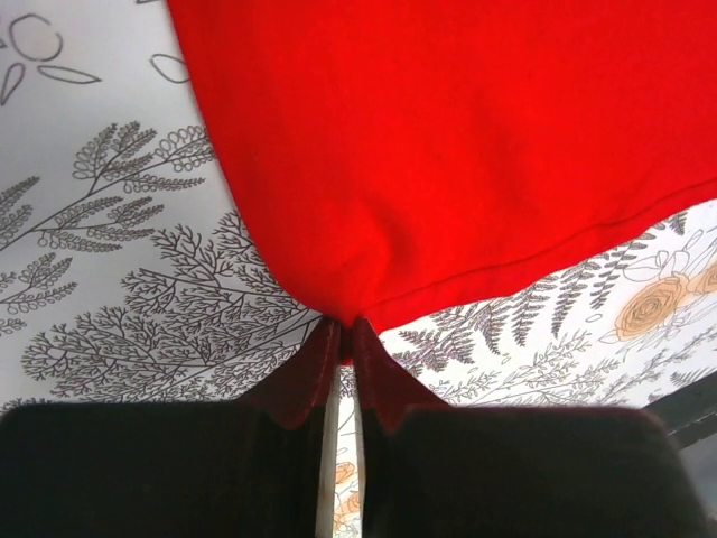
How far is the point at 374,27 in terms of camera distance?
0.321 feet

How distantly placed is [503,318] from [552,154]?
0.238ft

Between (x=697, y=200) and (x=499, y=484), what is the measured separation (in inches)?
7.49

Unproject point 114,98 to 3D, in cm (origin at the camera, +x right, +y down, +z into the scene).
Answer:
(-4.9, -3.7, 9.1)

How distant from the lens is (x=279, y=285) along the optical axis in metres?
0.134

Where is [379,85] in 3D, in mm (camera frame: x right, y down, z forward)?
(7, -45, 106)

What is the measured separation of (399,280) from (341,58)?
0.231 ft

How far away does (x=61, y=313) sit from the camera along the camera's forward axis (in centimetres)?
11.7

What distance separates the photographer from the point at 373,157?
0.116m

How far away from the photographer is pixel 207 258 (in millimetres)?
121

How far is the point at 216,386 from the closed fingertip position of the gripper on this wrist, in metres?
0.049

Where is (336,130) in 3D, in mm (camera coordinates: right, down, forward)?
(-3, -35, 109)

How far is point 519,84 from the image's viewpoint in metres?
0.118

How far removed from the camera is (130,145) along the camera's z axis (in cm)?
9.7

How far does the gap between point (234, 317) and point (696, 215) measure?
18.8 centimetres

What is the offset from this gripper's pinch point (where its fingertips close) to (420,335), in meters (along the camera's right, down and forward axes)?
(0.029, 0.006, 0.021)

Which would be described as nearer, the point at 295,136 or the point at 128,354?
the point at 295,136

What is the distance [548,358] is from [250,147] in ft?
0.574

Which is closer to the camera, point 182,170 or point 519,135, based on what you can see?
point 182,170

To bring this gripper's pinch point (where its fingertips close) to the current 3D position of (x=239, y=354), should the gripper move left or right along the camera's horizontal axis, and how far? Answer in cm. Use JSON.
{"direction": "left", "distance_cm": 3.5}

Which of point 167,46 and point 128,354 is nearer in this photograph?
point 167,46

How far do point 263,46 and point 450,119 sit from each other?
5.2cm

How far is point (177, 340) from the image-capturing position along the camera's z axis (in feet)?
0.440

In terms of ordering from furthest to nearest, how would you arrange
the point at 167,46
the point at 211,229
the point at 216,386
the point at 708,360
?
the point at 708,360 → the point at 216,386 → the point at 211,229 → the point at 167,46

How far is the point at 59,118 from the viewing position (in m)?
0.090

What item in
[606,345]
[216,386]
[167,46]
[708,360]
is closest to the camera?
[167,46]

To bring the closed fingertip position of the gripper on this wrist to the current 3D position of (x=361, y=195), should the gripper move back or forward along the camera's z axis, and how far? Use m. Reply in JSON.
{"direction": "back", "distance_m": 0.028}
